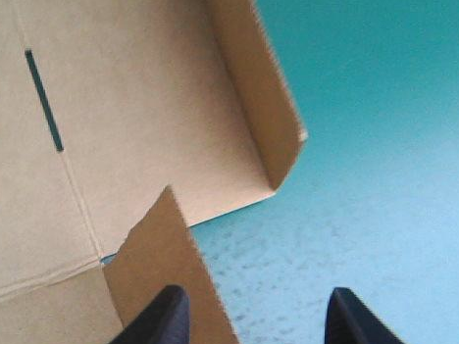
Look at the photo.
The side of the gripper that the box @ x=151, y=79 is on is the left.
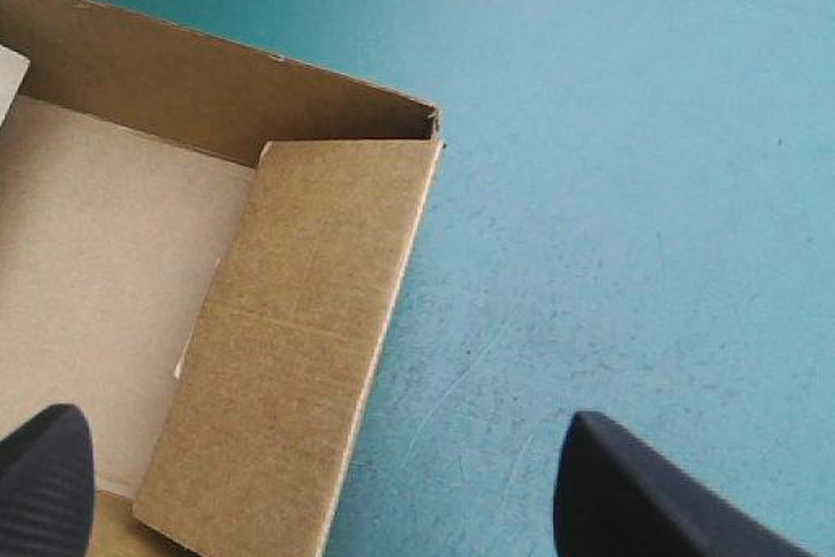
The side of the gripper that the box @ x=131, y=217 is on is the left.
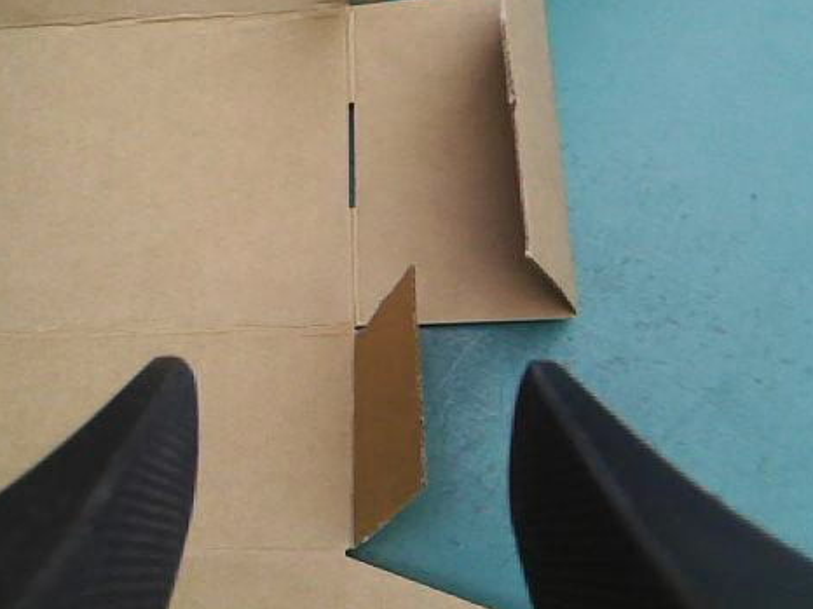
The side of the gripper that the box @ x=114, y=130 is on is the left.
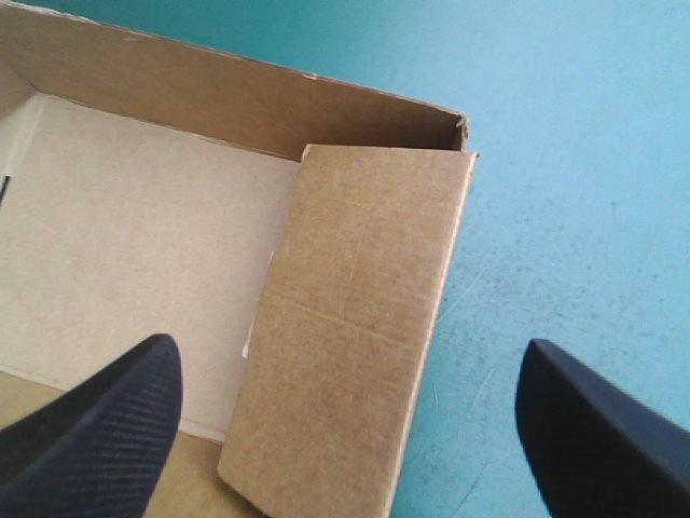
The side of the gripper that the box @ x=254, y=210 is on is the left.
